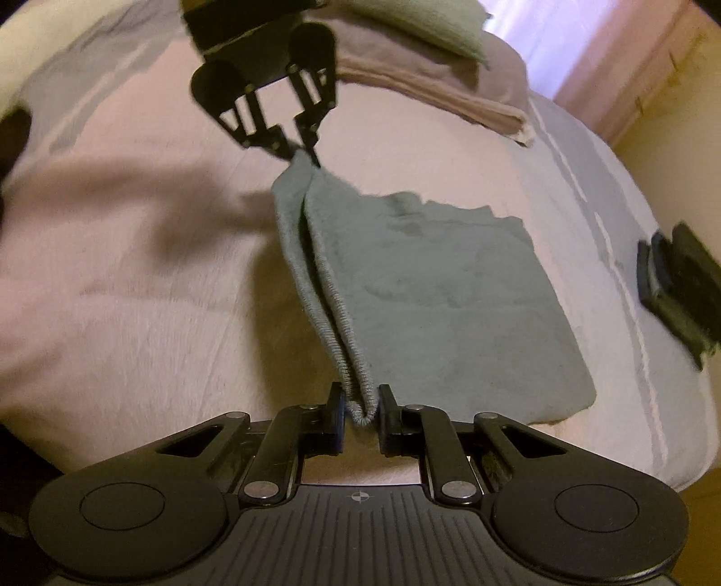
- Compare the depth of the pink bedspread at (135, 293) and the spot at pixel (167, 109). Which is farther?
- The spot at pixel (167, 109).
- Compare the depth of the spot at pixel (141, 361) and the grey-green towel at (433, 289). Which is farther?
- The grey-green towel at (433, 289).
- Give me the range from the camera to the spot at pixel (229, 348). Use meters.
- The depth is 0.279 meters.
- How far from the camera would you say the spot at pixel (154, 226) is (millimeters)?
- I'd say 305 millimeters.
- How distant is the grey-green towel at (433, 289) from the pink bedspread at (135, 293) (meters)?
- Around 0.321 meters, point to point.
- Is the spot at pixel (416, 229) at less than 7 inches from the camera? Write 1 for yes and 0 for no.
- 0
